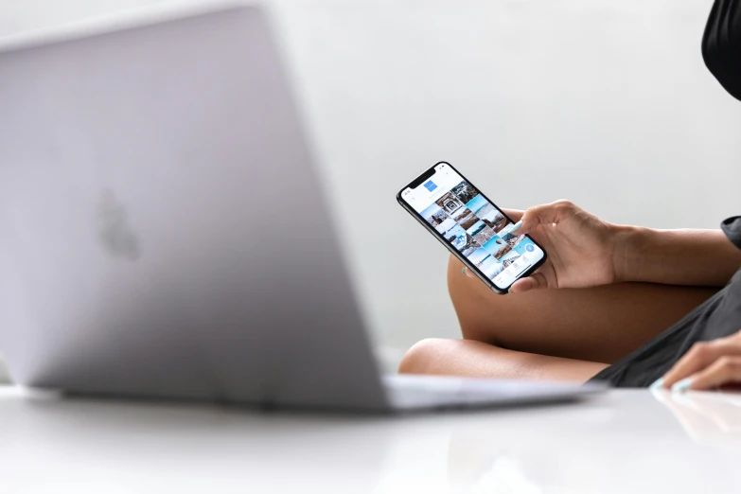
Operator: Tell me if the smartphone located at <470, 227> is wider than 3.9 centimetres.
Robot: Yes
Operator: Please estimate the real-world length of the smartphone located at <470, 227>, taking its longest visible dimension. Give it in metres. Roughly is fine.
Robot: 0.13 metres
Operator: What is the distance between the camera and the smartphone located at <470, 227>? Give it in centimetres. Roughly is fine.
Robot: 99 centimetres
